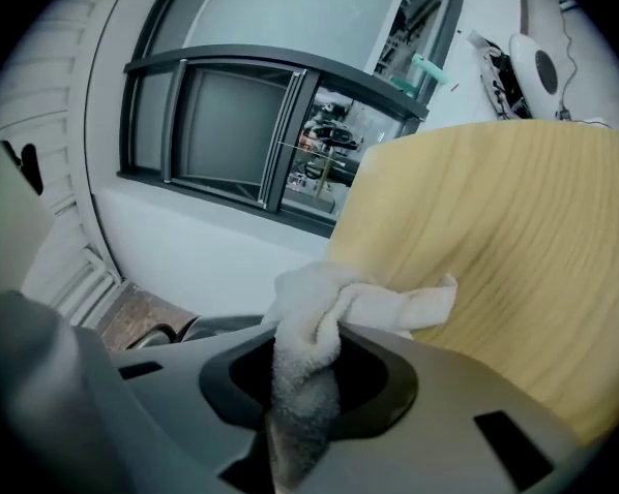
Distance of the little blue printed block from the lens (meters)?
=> not in view
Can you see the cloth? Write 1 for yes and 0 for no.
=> 1
